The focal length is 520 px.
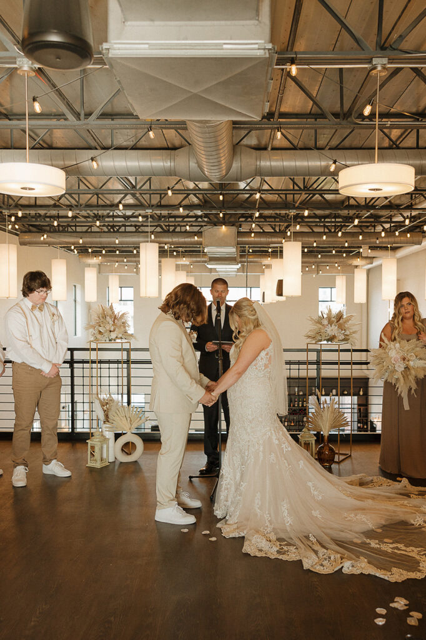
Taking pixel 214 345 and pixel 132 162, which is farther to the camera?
pixel 132 162

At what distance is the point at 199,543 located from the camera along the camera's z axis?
3.71m

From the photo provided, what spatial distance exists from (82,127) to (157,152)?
130cm

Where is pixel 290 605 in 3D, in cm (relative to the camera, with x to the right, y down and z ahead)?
(43, 158, 289)

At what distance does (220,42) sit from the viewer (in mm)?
2893

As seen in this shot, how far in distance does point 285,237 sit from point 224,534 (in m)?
11.3

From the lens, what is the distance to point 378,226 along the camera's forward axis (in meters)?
16.3

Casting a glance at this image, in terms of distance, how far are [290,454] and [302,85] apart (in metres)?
4.21

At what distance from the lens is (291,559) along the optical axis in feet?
11.0

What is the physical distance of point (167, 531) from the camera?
395cm

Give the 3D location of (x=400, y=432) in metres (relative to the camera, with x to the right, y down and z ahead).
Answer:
(1.94, 1.17, 5.42)

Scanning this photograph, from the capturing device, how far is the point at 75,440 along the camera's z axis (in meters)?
7.04

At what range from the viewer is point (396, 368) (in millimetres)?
5305

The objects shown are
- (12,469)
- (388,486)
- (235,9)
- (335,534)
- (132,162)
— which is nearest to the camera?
(235,9)

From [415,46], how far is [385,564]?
5.38m

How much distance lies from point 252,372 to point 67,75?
459cm

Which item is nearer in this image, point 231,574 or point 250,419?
point 231,574

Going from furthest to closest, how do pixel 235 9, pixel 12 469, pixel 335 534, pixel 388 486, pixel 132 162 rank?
pixel 132 162 > pixel 12 469 > pixel 388 486 > pixel 335 534 > pixel 235 9

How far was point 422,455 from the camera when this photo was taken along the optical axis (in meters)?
5.30

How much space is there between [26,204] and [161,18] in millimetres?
11464

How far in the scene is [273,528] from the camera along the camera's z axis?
3.72 m

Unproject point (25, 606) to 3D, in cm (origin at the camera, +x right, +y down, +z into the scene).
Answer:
(-103, 158, 288)

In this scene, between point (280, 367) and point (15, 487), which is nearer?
point (280, 367)
